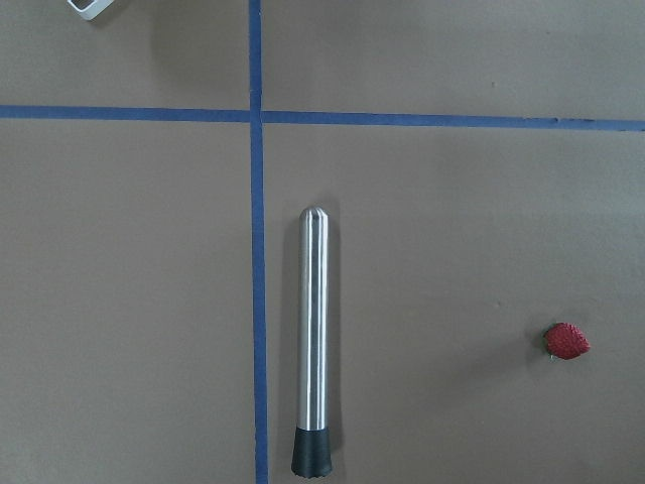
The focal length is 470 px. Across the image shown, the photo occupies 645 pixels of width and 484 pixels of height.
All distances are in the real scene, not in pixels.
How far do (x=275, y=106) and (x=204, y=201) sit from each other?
9.6 centimetres

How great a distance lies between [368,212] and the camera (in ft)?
1.278

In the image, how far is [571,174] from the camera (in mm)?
415

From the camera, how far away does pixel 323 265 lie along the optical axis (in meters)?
0.369

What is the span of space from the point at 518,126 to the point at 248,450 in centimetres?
35.4

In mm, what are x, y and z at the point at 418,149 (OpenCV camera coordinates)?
(81, -80, 396)

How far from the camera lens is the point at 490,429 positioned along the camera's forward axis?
40.3 centimetres

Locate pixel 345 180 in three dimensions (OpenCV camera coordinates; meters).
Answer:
(0.018, -0.053, 0.387)

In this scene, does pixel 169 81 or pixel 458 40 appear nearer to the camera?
pixel 169 81

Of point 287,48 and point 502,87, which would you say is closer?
point 287,48

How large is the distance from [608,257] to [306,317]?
277 mm

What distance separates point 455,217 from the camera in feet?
1.312

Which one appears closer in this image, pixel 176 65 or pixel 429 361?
pixel 176 65

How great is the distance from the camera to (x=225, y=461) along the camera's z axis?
371 mm

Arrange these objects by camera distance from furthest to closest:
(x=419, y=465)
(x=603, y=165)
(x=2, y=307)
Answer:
(x=603, y=165) > (x=419, y=465) > (x=2, y=307)

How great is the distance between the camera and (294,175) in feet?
1.250

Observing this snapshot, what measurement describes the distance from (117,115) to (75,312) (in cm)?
15.4

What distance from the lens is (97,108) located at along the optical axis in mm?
360

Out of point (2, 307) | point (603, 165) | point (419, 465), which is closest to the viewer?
point (2, 307)

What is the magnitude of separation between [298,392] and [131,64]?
0.946 ft

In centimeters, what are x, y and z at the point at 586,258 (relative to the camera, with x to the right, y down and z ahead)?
(23.4, 1.2, 41.6)

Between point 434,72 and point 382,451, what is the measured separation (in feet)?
1.055

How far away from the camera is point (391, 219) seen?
0.392 meters
